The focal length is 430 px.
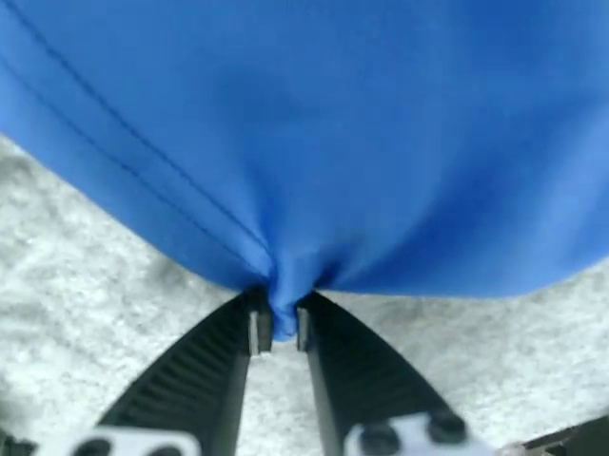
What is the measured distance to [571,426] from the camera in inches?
8.54

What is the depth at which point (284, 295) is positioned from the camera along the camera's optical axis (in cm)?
11.3

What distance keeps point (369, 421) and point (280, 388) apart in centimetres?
8.3

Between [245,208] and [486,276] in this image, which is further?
[486,276]

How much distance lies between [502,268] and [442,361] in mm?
56

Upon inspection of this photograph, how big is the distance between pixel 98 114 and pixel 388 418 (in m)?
0.078

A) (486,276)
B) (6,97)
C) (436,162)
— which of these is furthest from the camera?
(486,276)

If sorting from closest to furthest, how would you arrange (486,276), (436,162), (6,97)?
(6,97), (436,162), (486,276)

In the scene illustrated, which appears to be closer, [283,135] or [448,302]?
[283,135]

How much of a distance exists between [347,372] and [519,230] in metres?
0.057

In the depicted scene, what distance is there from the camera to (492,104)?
90 mm

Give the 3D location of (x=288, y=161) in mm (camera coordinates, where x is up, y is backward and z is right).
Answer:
(14, -91, -3)

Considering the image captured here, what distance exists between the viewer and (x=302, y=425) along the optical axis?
7.14 inches

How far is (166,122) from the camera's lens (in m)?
0.083

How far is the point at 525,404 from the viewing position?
0.192 m

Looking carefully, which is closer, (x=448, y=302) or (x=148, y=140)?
(x=148, y=140)

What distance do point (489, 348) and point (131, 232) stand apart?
0.414 ft

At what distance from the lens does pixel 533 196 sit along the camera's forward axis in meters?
0.103

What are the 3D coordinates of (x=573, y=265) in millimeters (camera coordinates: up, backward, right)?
(-10, -118, 74)

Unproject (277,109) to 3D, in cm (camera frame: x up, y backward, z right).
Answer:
(2.3, -8.4, -0.5)

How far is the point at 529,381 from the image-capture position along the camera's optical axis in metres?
0.177

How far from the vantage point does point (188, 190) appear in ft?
0.306

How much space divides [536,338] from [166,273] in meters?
0.128
